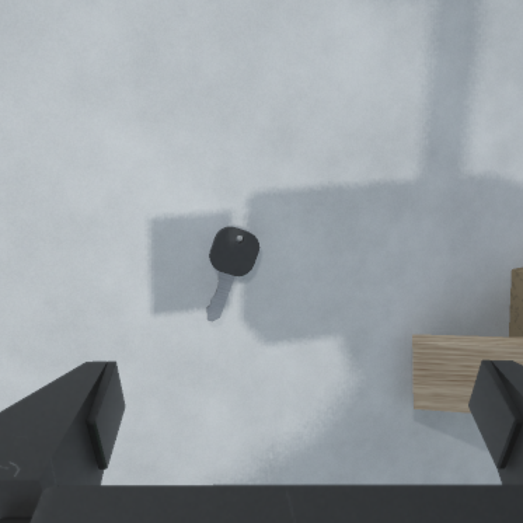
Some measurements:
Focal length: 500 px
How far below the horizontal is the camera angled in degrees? 69
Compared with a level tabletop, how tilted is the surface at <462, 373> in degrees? 31
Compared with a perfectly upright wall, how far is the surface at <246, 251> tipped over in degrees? 90
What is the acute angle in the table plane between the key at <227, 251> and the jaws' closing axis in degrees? 69
